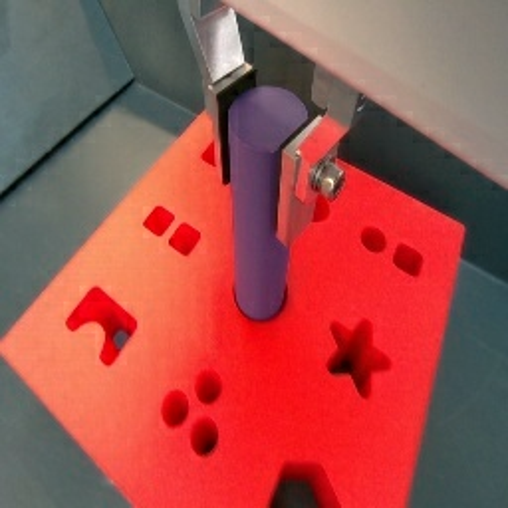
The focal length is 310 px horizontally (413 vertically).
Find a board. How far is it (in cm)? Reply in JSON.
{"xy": [120, 407], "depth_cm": 17.0}
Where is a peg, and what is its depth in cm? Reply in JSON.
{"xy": [258, 209], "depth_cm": 13.7}
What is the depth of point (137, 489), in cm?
15.3
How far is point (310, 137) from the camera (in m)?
0.111
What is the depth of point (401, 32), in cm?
6.3
